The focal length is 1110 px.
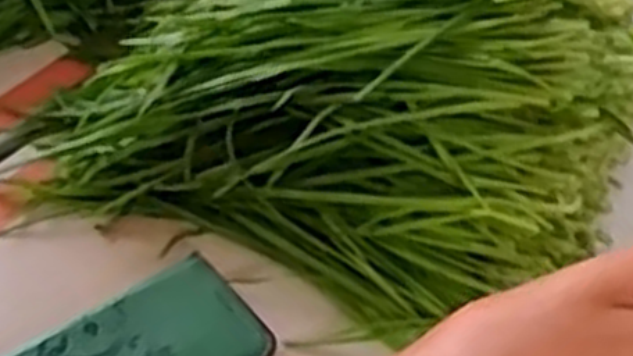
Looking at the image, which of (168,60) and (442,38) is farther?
(168,60)

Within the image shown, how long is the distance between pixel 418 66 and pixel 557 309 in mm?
319

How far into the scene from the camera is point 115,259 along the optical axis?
1.971 feet

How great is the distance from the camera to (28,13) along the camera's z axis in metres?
0.751

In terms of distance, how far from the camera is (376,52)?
0.570 m

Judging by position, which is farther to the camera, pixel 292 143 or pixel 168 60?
pixel 168 60

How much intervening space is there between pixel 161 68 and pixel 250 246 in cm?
11.8

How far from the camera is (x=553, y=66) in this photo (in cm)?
54.3

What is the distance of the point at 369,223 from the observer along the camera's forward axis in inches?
21.89

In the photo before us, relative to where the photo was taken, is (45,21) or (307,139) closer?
(307,139)

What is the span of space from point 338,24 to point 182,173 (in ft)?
0.376

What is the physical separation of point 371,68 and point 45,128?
0.225 metres

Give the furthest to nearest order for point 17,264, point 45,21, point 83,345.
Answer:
point 45,21, point 17,264, point 83,345

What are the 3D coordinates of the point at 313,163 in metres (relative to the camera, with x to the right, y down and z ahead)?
(-0.002, -0.008, 0.570)

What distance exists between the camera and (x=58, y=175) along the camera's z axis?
0.643m

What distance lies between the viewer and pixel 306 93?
57.5 cm

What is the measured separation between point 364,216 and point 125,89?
17.5cm

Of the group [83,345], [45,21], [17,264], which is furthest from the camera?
[45,21]

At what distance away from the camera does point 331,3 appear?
1.955 ft

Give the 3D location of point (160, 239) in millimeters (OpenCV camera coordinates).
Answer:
(-86, 34, 610)

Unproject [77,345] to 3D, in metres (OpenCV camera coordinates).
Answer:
(-0.116, 0.081, 0.539)

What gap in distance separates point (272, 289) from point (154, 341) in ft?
0.230

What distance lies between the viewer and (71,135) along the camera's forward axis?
25.75 inches
